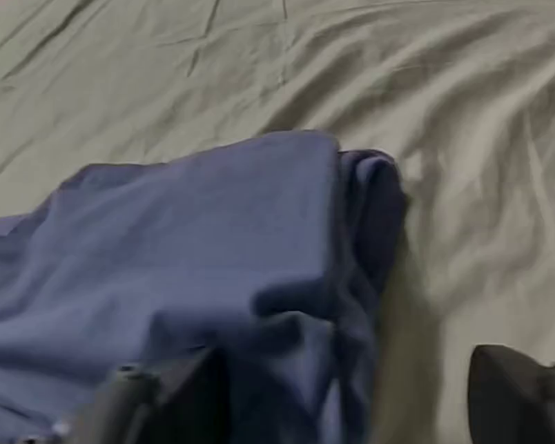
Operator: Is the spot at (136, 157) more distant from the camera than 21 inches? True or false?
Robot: false
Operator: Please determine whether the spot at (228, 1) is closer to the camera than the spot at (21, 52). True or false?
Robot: true
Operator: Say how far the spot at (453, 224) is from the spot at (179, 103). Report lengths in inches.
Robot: 8.2 inches
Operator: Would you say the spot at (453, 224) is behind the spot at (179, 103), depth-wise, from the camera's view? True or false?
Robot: false
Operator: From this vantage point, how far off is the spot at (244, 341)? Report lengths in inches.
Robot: 4.5 inches
